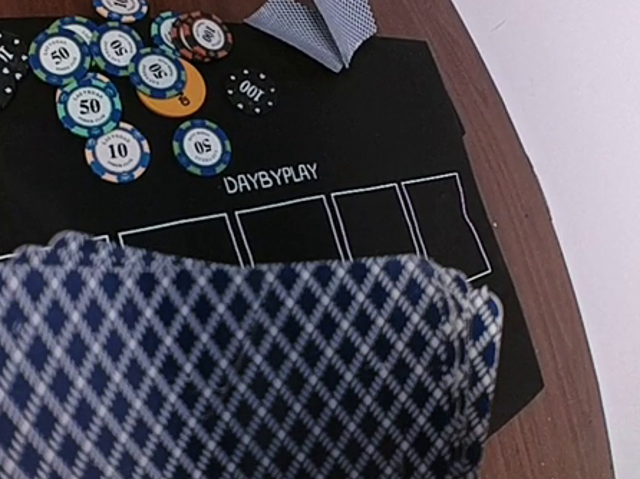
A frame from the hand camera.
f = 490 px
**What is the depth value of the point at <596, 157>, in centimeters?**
50.6

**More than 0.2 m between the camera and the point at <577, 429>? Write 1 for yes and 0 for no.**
1

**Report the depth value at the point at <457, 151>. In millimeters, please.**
445

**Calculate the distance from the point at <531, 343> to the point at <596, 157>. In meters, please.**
0.241

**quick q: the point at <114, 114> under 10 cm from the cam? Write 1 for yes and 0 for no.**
0

